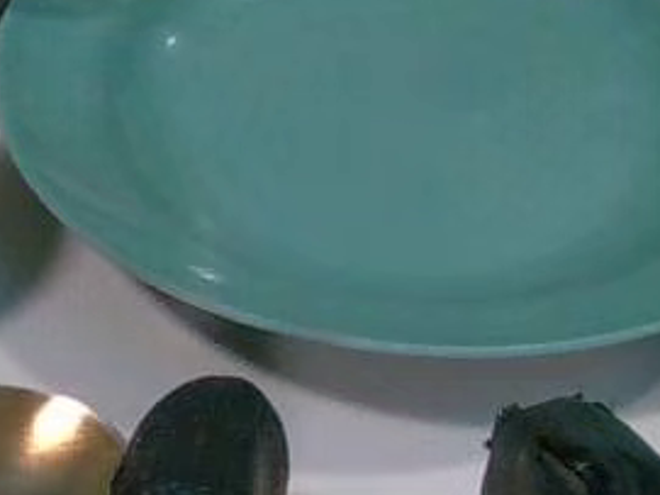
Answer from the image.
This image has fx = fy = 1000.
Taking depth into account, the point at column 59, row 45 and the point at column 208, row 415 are 22 cm apart.
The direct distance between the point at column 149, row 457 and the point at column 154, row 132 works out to 22 cm.
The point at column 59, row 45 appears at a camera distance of 29 cm.
